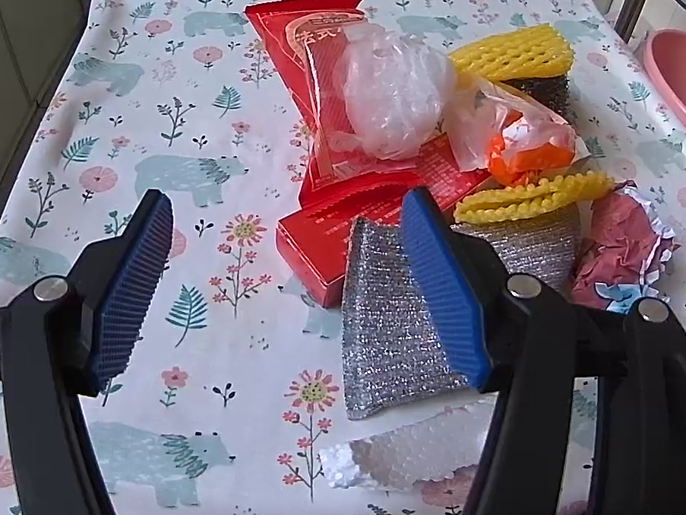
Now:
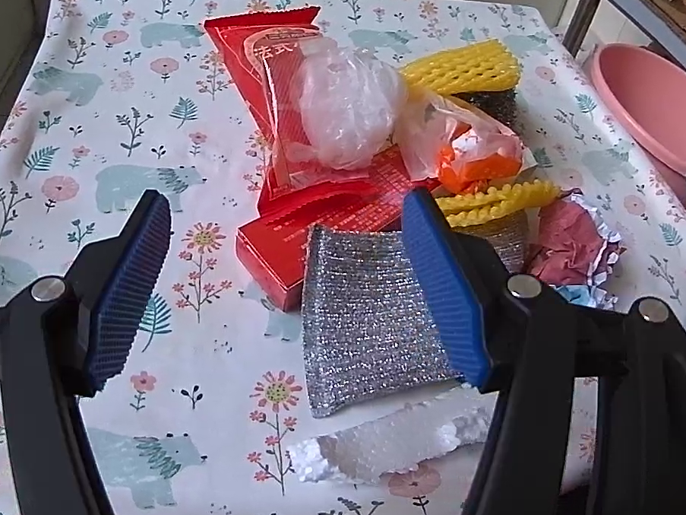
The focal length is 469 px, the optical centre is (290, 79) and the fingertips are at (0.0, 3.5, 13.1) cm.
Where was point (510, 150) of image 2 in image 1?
[563, 139]
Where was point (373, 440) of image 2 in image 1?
[409, 446]
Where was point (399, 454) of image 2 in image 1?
[435, 461]
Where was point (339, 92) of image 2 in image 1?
[384, 78]
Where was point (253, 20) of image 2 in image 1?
[295, 6]
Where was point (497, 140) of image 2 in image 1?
[549, 129]
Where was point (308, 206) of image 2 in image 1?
[352, 197]
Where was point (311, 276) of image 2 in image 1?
[352, 271]
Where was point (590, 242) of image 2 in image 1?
[643, 238]
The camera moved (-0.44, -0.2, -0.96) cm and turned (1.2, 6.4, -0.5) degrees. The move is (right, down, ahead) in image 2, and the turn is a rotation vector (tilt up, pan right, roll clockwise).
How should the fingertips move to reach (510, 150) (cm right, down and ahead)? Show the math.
Same point in image 1: (563, 139)
Lens distortion: too large to triangulate
Estimated depth ≈ 23.1 cm
Right of the camera ≈ 11.9 cm
Down from the camera ≈ 3.8 cm
Offset = (right, down, depth) - fingertips = (11.9, 3.8, 23.1) - (0.0, 3.5, 13.1) = (11.9, 0.3, 10.0) cm
Between the fingers? no
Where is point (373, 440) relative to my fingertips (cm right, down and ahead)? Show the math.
Same point in image 1: (409, 446)
Lens distortion: too large to triangulate
Estimated depth ≈ 14.8 cm
Right of the camera ≈ 3.4 cm
Down from the camera ≈ 14.8 cm
Offset = (right, down, depth) - fingertips = (3.4, 14.8, 14.8) - (0.0, 3.5, 13.1) = (3.4, 11.3, 1.7) cm
Between the fingers? no
